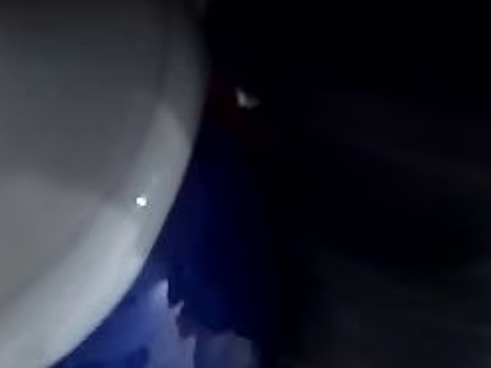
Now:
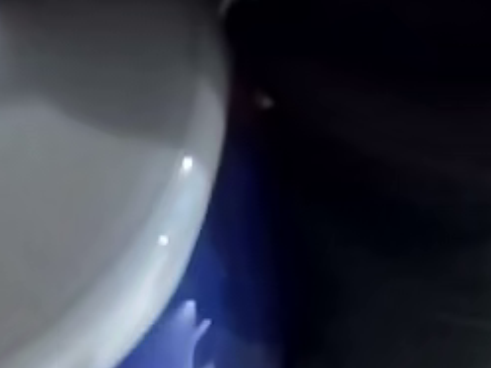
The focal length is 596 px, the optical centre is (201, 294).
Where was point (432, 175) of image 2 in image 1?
on the gripper
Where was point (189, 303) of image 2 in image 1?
moved
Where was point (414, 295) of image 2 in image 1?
on the gripper
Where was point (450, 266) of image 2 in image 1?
on the gripper
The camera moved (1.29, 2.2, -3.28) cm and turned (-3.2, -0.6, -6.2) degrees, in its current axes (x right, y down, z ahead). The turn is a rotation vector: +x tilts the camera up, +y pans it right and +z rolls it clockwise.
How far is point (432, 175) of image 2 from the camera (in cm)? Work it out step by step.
Match in image 1: it moves with the camera, so can't triangulate
Depth ~ 6.1 cm
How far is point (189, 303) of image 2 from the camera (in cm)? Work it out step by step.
Match in image 1: it moved, so can't triangulate
Depth ~ 7.1 cm
